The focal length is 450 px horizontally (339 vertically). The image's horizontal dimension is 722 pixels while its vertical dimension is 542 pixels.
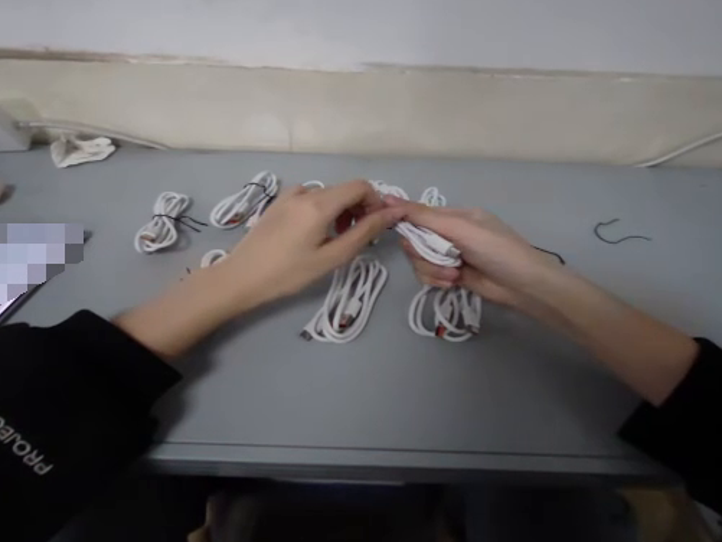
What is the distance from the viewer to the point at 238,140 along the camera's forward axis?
49.6 cm

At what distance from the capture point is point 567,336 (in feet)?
0.936

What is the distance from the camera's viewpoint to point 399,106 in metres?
0.459

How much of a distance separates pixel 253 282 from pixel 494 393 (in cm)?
16.3

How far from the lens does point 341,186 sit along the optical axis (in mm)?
268

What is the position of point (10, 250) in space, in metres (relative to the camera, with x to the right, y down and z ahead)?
(-0.274, -0.022, 0.339)

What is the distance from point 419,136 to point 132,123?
12.89 inches

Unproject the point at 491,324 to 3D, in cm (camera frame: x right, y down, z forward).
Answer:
(8.7, 4.5, 32.4)

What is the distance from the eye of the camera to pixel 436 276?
0.299 meters

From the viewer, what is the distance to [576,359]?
309mm

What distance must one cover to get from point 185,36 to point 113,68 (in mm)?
92

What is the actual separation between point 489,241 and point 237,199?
0.225 meters

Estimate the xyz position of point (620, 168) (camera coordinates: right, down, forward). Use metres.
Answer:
(0.309, -0.164, 0.542)

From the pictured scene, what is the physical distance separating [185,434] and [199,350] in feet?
0.204

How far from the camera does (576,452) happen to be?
266mm

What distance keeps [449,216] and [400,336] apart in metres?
0.109

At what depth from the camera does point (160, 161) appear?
478 mm

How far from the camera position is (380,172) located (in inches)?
19.88
